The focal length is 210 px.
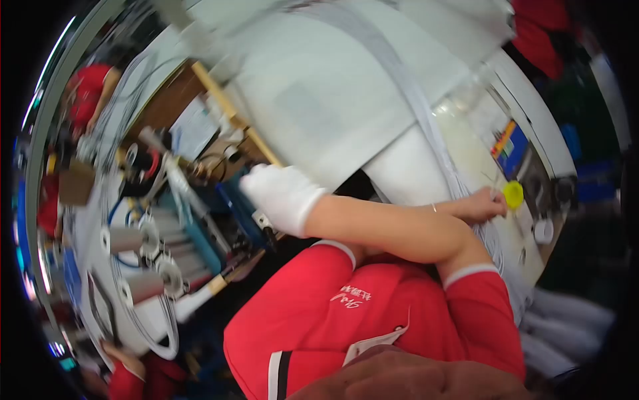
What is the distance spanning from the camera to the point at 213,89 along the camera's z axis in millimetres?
402

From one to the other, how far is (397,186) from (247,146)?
323 mm

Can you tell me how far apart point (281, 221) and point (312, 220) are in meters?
0.039

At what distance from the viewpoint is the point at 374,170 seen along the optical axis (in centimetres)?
41.4

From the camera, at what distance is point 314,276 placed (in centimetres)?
26.5

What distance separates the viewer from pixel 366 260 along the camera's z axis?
14.00 inches

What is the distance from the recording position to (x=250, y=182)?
26.2 cm

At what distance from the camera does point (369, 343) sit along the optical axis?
16.5 centimetres

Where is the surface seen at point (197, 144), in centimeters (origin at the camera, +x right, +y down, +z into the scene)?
(-28.8, -11.7, 38.9)

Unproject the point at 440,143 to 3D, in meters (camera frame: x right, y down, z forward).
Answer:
(0.251, -0.114, 0.383)

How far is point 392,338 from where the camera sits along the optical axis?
0.576 feet

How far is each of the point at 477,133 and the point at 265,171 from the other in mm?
501

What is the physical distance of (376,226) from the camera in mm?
249

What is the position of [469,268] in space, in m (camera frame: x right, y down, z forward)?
(0.188, 0.094, 0.206)

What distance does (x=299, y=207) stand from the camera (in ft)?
0.812
